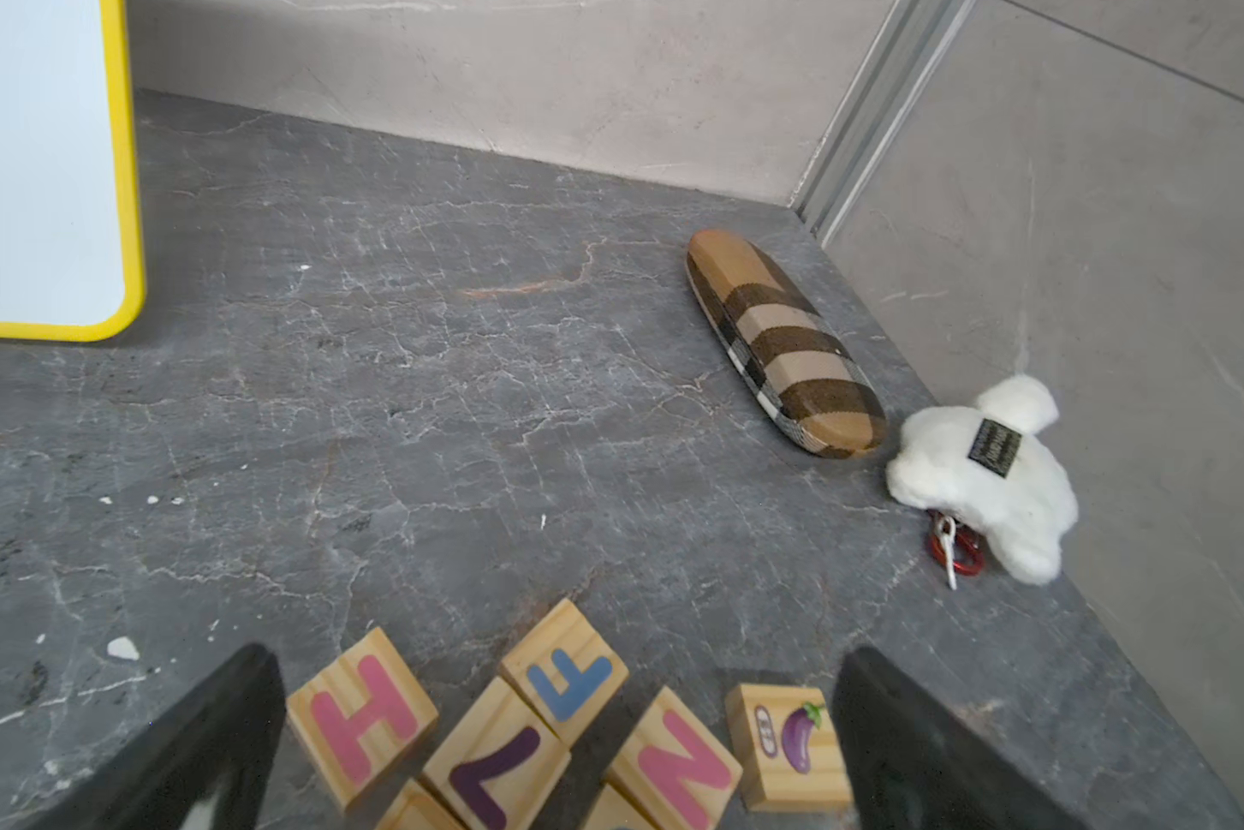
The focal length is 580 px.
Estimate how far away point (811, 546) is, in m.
0.253
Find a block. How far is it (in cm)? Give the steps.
Location: (362, 711)
Edge pixels: (323, 670), (396, 761)
Size in the image = √((396 - 323)² + (761 - 670)²) = 117 px
True size ≈ 3.0 cm
Depth = focal length × true size / size in the image = 580 × 3.0 / 117 = 14.9 cm
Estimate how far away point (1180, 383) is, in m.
0.309
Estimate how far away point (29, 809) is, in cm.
13.9
